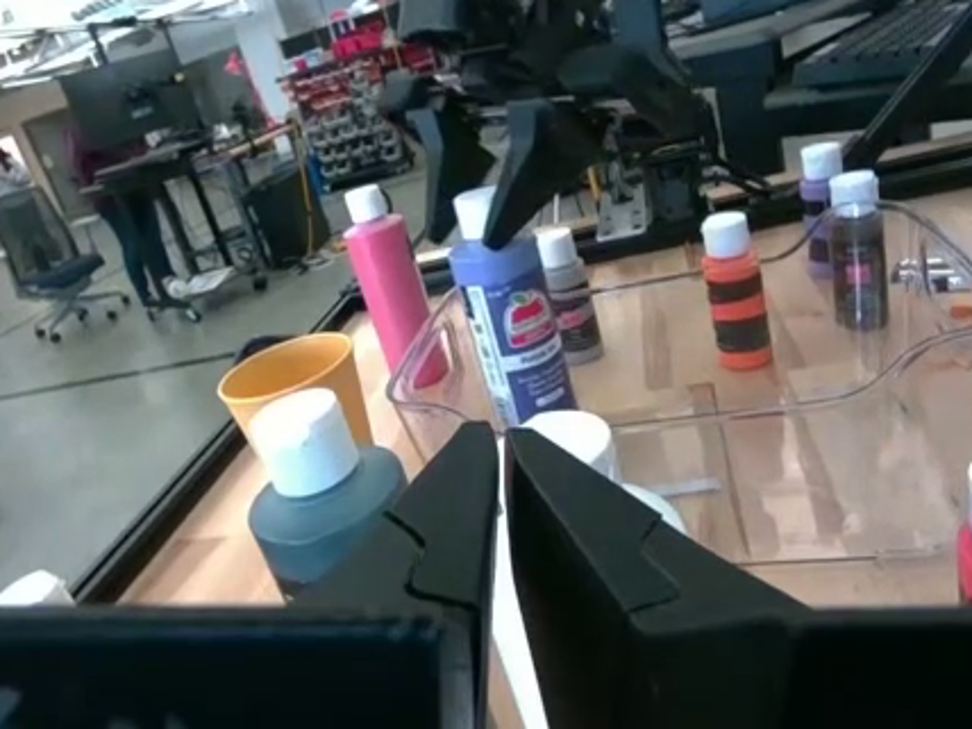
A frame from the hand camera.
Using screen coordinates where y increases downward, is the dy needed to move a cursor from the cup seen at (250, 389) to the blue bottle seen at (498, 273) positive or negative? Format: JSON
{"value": "negative"}

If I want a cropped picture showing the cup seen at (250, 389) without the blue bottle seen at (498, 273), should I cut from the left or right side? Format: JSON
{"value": "right"}

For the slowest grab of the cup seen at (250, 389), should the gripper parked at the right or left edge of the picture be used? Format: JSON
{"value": "right"}

